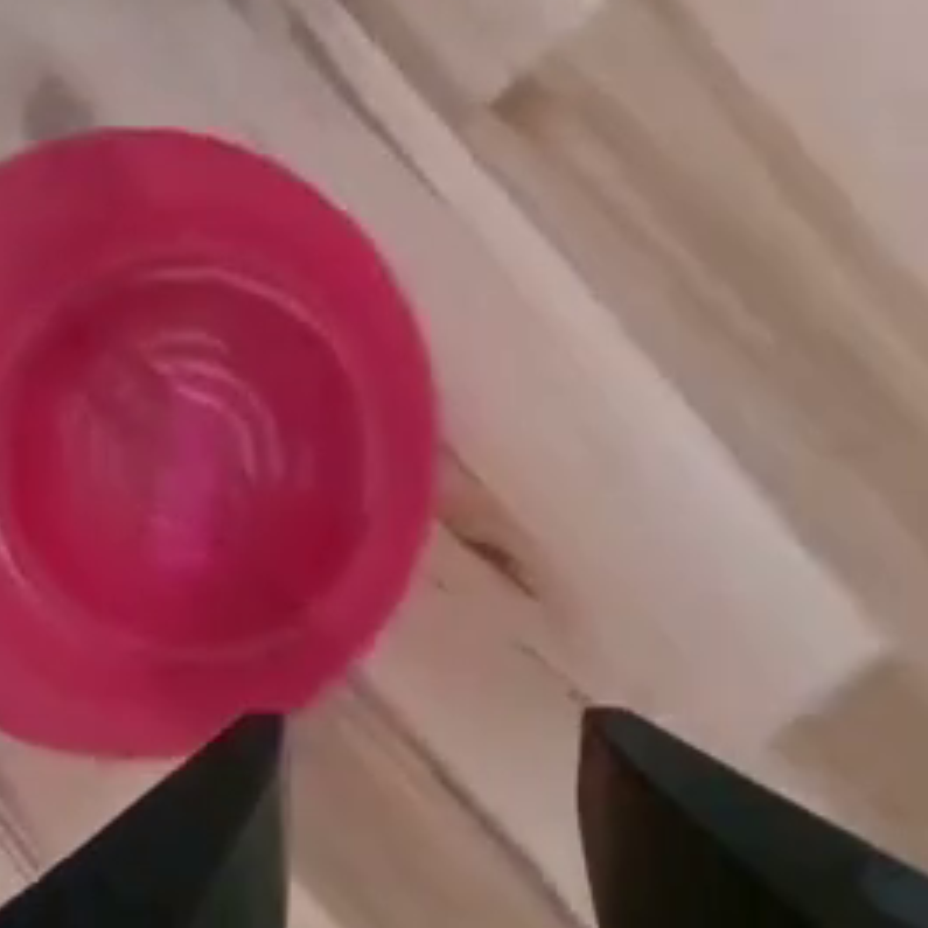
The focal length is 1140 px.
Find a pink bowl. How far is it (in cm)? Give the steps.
Position in the image: (134, 439)
Endpoints: (136, 131), (136, 758)
Apparent size = 758 - 131 = 627 px
Actual size ~ 13.8 cm
Depth = focal length * actual size / apparent size = 1140 * 13.8 / 627 = 25.1 cm
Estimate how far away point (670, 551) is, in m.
0.245
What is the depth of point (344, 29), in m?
0.251
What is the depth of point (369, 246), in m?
0.251
